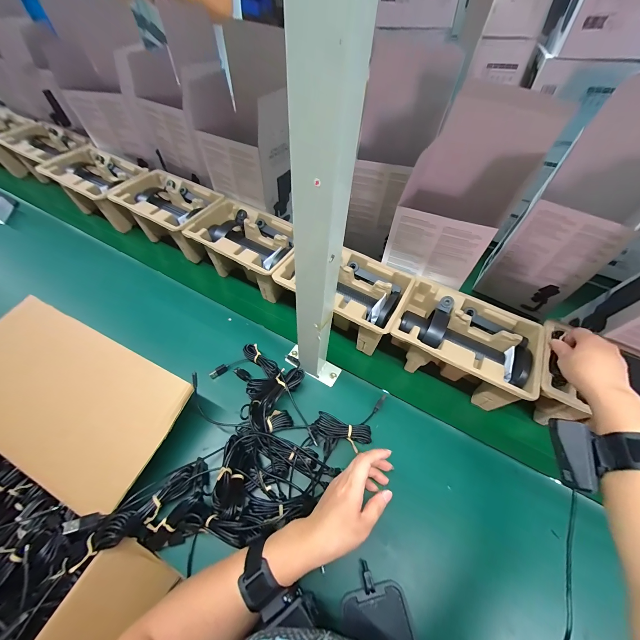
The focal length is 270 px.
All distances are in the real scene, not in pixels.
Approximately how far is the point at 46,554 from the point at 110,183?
0.690m

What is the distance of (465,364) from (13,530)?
0.712 meters

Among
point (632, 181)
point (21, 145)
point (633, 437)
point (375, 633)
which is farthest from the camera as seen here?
point (21, 145)

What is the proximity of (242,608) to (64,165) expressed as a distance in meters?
0.948

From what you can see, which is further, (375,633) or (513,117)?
(513,117)

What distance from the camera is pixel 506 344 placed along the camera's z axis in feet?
1.479

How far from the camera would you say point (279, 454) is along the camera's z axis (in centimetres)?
39.2

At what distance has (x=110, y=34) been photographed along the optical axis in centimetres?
87.0

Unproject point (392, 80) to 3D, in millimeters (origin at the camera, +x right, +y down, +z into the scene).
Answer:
(129, -425, 484)

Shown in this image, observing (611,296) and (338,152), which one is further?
(611,296)

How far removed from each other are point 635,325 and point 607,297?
113 mm

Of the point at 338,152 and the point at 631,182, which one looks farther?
the point at 631,182

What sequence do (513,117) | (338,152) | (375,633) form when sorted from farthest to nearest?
1. (513,117)
2. (375,633)
3. (338,152)

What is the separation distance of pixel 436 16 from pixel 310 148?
23.13 inches

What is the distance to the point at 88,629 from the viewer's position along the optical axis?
298mm

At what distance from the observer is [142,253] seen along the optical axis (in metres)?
0.725

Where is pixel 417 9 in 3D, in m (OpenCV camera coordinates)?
(0.178, -0.569, 0.500)

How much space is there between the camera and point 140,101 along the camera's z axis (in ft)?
2.008

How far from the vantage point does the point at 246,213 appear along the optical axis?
0.584 metres

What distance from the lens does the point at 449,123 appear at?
1.308 feet

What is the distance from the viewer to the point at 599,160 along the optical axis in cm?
45.3

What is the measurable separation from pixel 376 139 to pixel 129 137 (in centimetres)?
58.6

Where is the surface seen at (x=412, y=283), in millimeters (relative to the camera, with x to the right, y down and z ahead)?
(167, -66, 490)
